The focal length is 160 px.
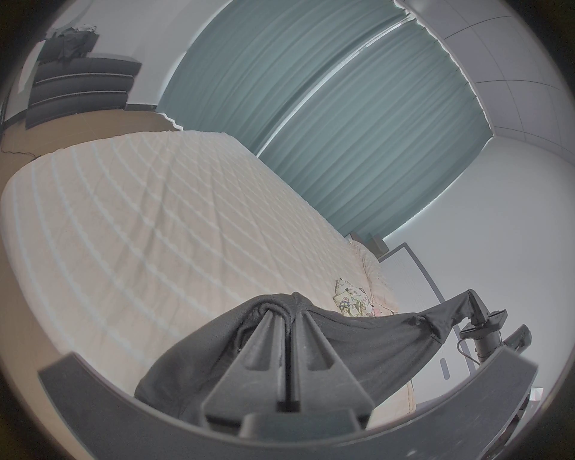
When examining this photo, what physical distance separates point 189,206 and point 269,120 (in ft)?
4.420

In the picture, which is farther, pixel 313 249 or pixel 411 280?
pixel 411 280

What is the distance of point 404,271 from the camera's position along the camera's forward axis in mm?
1247

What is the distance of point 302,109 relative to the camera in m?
1.244

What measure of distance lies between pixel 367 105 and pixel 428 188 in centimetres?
118.2

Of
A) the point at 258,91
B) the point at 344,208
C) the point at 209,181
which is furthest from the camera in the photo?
the point at 344,208

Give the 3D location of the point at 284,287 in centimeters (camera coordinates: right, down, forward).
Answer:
(-0.7, 19.9, 51.7)

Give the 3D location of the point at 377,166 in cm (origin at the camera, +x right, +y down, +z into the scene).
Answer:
(94.6, -65.5, 141.0)

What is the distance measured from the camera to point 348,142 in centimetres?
134.5

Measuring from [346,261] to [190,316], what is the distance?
3.376ft

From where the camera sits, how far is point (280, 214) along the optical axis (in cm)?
84.2

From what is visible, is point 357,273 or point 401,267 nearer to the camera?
point 357,273

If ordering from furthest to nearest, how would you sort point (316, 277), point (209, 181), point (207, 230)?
point (316, 277), point (209, 181), point (207, 230)

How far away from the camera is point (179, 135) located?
0.625m

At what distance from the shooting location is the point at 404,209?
1602mm

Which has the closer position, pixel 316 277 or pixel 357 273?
pixel 316 277

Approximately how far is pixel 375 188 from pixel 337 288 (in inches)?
51.84

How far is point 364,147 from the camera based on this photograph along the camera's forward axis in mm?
1338

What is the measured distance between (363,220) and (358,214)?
10.4cm

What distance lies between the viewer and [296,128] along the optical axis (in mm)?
1350

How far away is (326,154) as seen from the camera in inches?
56.89

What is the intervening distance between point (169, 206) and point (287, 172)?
53.95 inches

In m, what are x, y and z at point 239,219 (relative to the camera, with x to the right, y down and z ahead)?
(-0.180, -0.038, 0.580)
